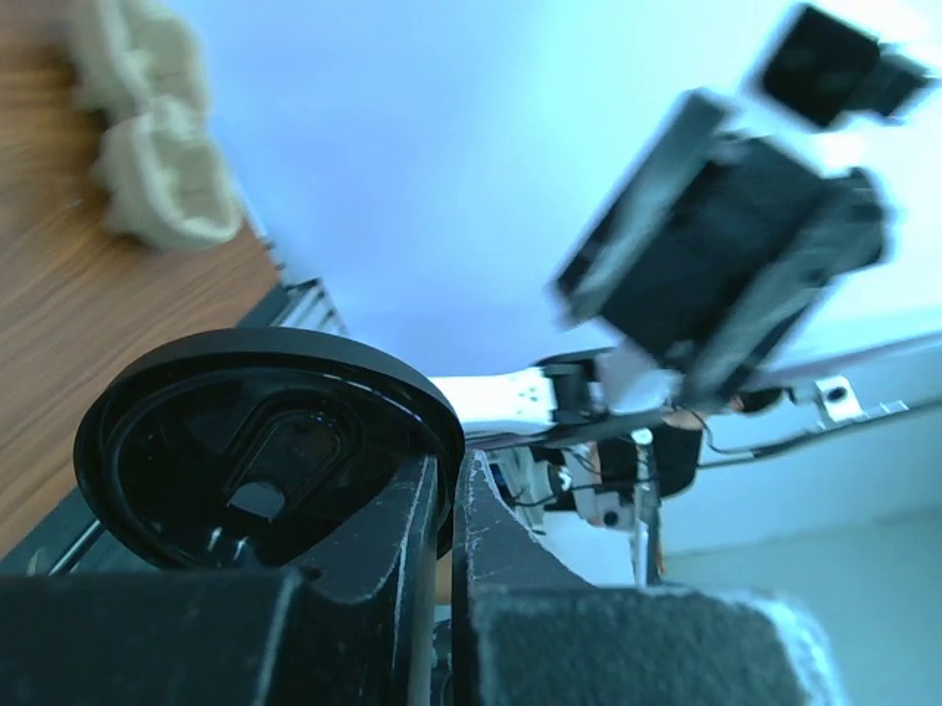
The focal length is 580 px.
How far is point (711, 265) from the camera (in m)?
0.248
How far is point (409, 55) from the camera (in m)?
0.640
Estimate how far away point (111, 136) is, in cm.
45.7
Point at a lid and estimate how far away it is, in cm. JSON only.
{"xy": [227, 452], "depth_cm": 14.0}
